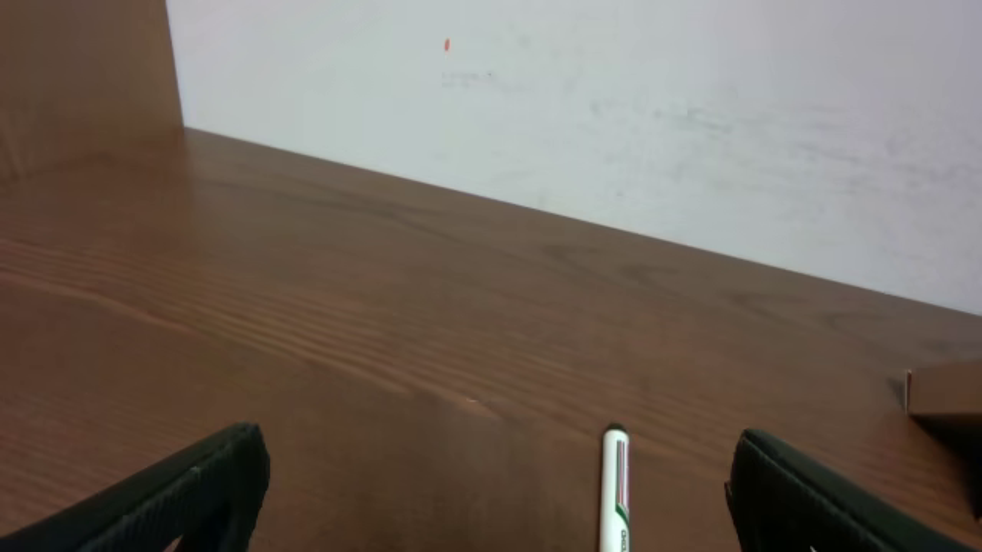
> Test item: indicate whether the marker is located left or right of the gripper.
right
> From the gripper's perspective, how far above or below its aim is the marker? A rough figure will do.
0.16 meters down
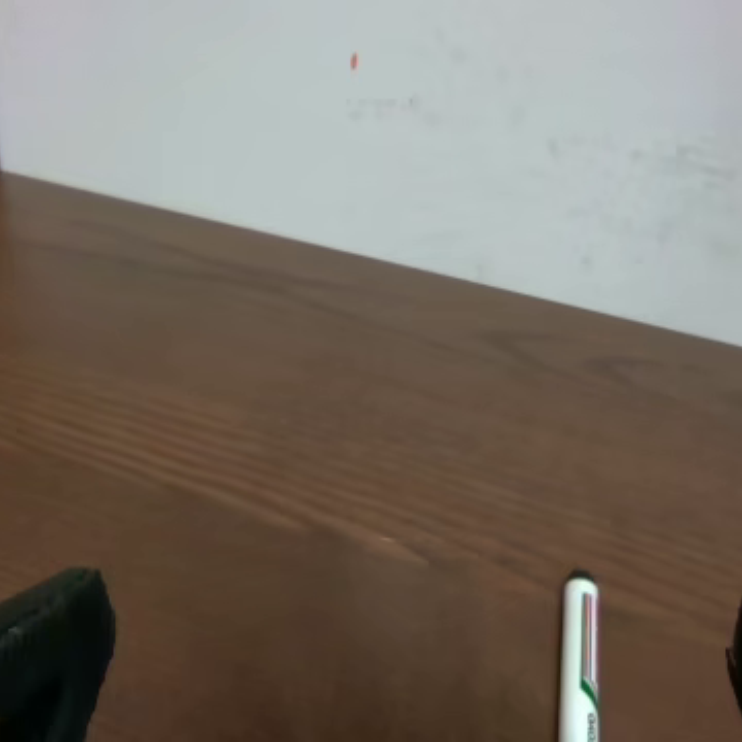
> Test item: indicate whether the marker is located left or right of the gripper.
right
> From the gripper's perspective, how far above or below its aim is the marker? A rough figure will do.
0.16 meters down
